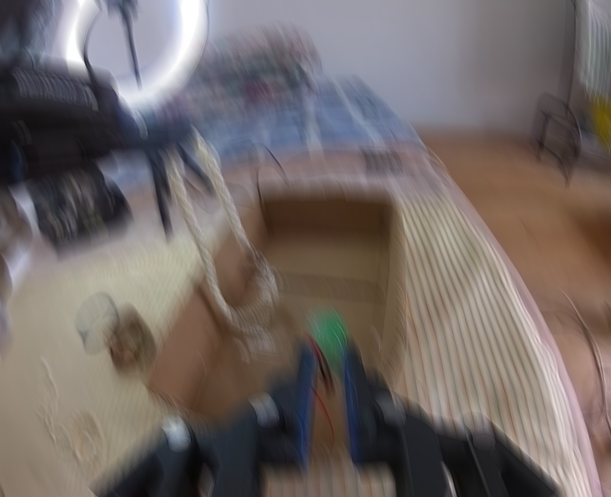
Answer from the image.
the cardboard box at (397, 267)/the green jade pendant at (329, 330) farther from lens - The cardboard box.
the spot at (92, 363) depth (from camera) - 256 mm.
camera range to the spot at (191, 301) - 237 mm.
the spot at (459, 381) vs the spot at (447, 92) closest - The spot at (459, 381).
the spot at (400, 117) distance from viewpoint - 1520 mm.
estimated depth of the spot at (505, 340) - 215 mm.
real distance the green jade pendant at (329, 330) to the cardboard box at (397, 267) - 119 mm.
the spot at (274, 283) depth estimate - 302 mm.
